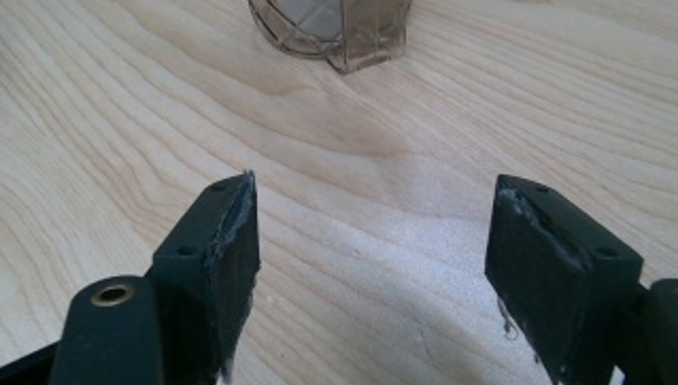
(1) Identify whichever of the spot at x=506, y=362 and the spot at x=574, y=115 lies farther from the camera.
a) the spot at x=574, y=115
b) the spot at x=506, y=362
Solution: a
